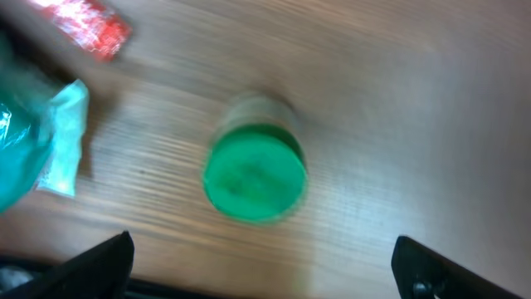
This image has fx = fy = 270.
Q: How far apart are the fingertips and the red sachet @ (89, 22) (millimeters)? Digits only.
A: 202
